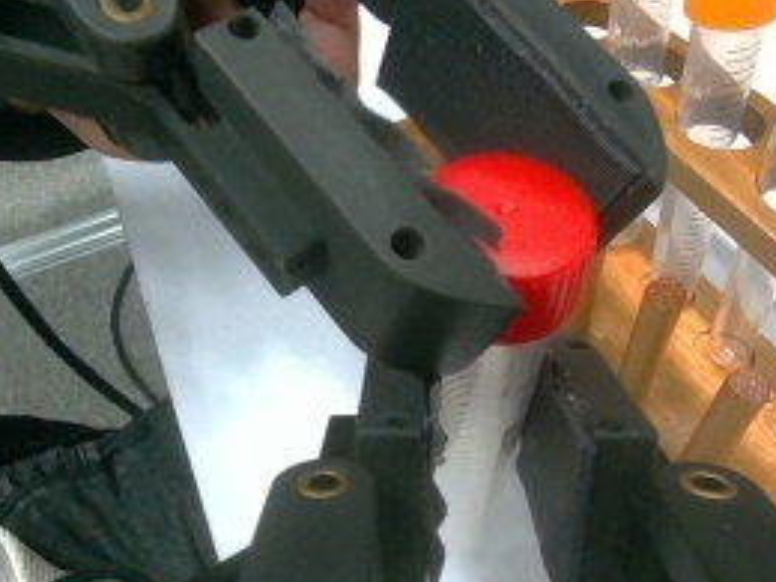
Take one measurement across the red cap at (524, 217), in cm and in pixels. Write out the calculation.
Actual size: about 2.1 cm
Endpoints: (499, 152), (564, 319)
Size in the image = sqrt((564 - 499)^2 + (319 - 152)^2) = 179 px
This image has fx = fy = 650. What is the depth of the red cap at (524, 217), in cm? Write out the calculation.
Depth = focal length * actual size / size in the image = 650 * 2.1 / 179 = 7.6 cm
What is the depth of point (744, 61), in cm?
15.0
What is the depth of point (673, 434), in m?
0.197
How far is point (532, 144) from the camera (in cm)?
7.6
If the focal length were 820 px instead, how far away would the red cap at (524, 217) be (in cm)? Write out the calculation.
Depth = focal length * actual size / size in the image = 820 * 2.1 / 179 = 9.6 cm
